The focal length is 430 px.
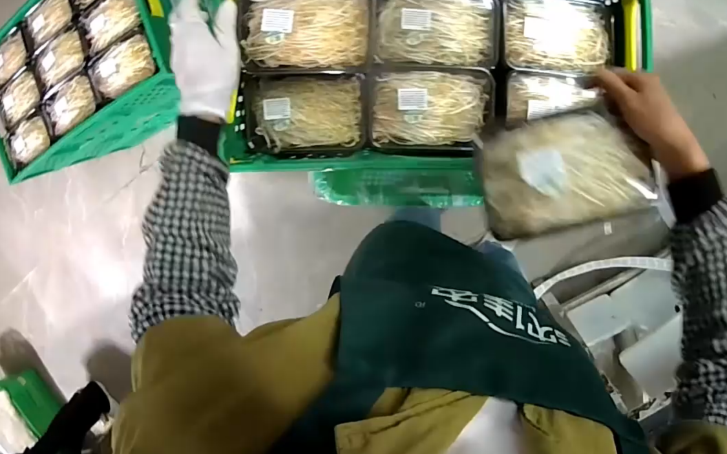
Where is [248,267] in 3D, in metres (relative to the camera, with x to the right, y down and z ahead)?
(-0.422, 0.150, 1.520)

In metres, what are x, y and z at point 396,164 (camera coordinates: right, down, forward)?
(0.045, -0.085, 0.580)

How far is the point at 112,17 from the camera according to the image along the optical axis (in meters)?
0.707

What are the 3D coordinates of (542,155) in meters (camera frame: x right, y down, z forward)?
(0.173, -0.069, 0.383)

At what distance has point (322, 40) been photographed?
1.657ft

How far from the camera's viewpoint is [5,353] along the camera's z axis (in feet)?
5.085

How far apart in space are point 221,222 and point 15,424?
2.242 meters

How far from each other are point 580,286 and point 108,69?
67.00 inches

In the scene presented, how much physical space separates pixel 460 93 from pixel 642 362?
96.9 centimetres

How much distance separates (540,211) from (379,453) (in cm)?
27.9

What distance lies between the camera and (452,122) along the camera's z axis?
589mm

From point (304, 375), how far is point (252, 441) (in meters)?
0.059

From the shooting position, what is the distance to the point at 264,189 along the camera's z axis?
58.34 inches

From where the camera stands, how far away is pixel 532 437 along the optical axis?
20.7cm

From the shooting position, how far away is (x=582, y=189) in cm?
36.5

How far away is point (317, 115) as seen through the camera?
1.952 ft

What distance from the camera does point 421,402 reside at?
0.781 ft
